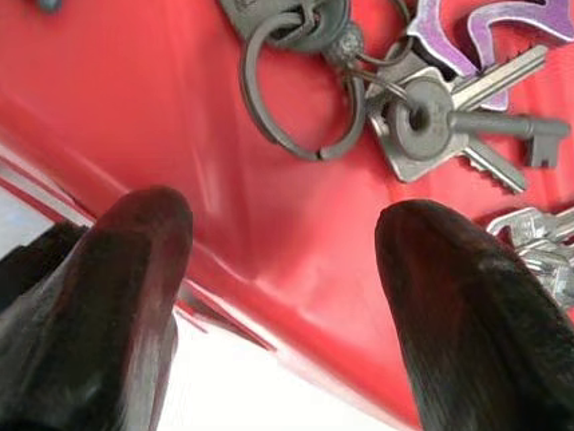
What's the 3D distance the point at 489,210 to the point at 419,153, in millimetres?
33 mm
Please report the distance between the lens and the point at 377,360. Measure in millimetres.
143 mm
Give me the depth of the point at 489,210. Measure in millimetres.
152 mm
what's the real distance the point at 494,158 to the point at 60,15
Measure in millimetres.
112 mm
